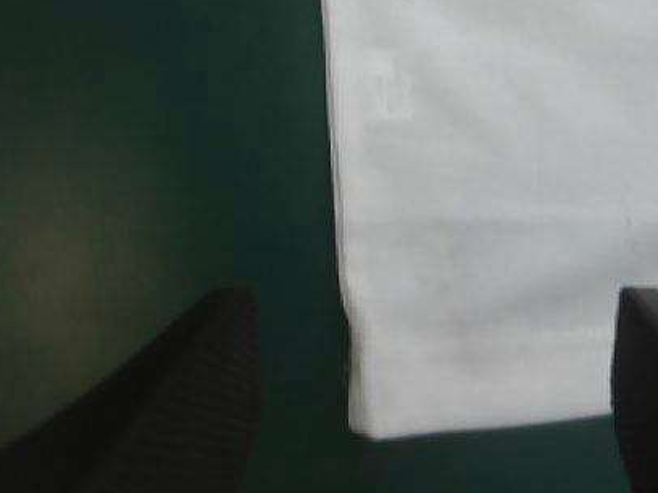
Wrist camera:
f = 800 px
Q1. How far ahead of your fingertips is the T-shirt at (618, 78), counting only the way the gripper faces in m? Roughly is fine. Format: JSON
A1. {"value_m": 0.11}

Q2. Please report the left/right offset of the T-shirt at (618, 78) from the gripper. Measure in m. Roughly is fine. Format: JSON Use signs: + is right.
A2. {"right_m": 0.05}

